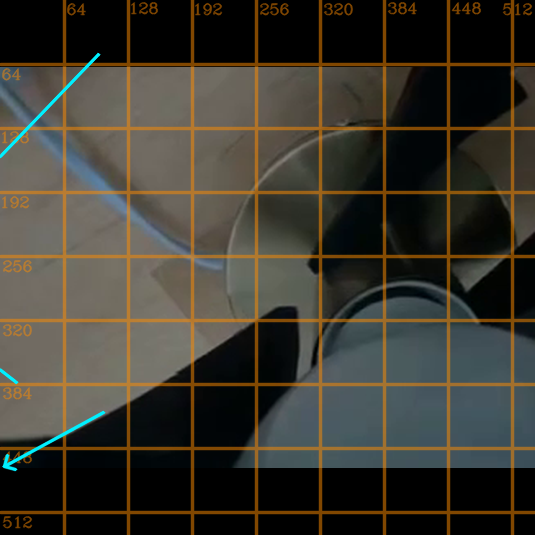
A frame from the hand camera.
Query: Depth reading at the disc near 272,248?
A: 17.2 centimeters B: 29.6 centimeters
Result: A: 17.2 centimeters
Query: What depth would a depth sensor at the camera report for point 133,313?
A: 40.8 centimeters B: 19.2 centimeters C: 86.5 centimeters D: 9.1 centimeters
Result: B: 19.2 centimeters
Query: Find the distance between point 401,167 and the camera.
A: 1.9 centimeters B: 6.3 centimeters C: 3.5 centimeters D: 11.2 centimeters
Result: D: 11.2 centimeters
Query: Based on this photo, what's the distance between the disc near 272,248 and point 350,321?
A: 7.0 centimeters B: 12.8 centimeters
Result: A: 7.0 centimeters
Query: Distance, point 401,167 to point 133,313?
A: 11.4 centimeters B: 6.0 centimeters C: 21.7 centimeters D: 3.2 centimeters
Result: A: 11.4 centimeters
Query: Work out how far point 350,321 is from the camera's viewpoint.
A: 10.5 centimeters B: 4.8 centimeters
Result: A: 10.5 centimeters
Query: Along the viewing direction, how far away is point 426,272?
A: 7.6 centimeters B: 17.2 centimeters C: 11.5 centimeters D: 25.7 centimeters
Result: C: 11.5 centimeters
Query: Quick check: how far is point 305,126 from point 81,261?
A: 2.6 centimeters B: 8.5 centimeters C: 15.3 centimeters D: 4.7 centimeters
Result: B: 8.5 centimeters
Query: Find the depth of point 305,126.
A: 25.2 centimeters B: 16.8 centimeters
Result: B: 16.8 centimeters
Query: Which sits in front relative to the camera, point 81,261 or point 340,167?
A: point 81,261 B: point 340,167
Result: B: point 340,167
